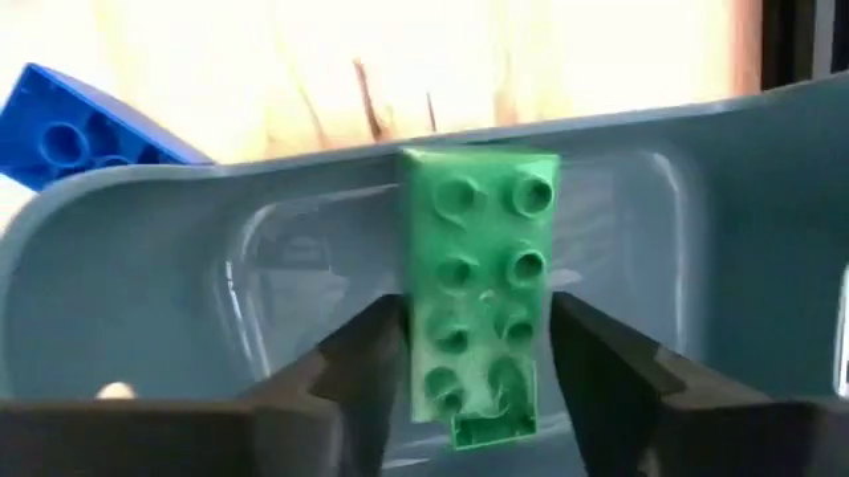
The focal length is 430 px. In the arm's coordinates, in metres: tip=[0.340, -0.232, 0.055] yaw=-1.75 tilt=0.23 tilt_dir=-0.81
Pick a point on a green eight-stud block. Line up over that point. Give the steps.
Green eight-stud block: pixel (480, 288)
Spot straight below the gripper: (471, 312)
Gap right in the picture ≈ -0.001 m
Gap up in the picture ≈ 0.010 m
Picture right, in the arm's axes = (cos(yaw), sin(yaw)) = (cos(-1.75), sin(-1.75)) = (-0.178, -0.984)
Picture up, in the arm's axes = (-sin(yaw), cos(yaw)) = (0.984, -0.178)
Move = gap right * picture right + gap up * picture up = -0.001 * (-0.178, -0.984) + 0.010 * (0.984, -0.178) = (0.010, -0.001) m
New position = tip + move = (0.340, -0.232) + (0.010, -0.001) = (0.350, -0.233) m
Length of the move = sqrt(0.010^2 + (-0.001)^2) = 0.010 m
Already lined up (within 0.02 m)? 0.010 < 0.02, so yes
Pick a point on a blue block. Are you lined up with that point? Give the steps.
Blue block: pixel (80, 130)
Spot straight below the gripper: (471, 312)
Gap right in the picture ≈ -0.105 m
Gap up in the picture ≈ 0.047 m
Picture right, in the arm's axes = (cos(yaw), sin(yaw)) = (cos(-1.75), sin(-1.75)) = (-0.178, -0.984)
Picture up, in the arm's axes = (-sin(yaw), cos(yaw)) = (0.984, -0.178)
Move = gap right * picture right + gap up * picture up = -0.105 * (-0.178, -0.984) + 0.047 * (0.984, -0.178) = (0.065, 0.095) m
New position = tip + move = (0.340, -0.232) + (0.065, 0.095) = (0.405, -0.137) m
Length of the move = sqrt(0.065^2 + 0.095^2) = 0.115 m
Lined up (within 0.02 m)? 0.115 >= 0.02, so no
